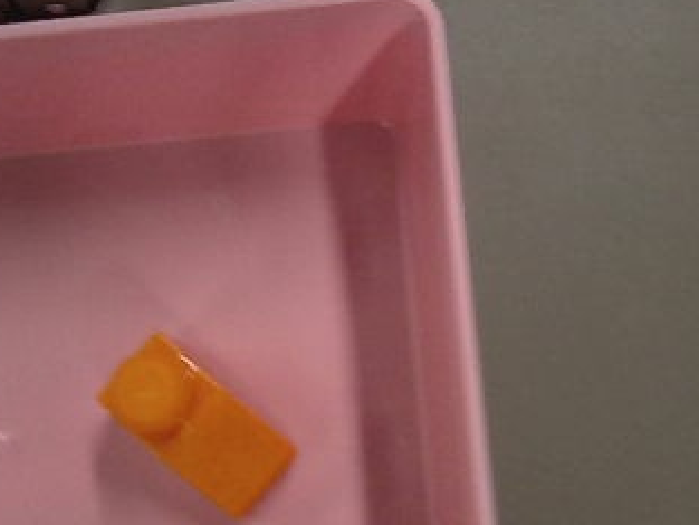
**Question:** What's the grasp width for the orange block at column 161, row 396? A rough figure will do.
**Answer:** Roughly 0.03 meters.

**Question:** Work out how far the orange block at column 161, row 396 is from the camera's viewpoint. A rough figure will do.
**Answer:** Roughly 0.33 meters.

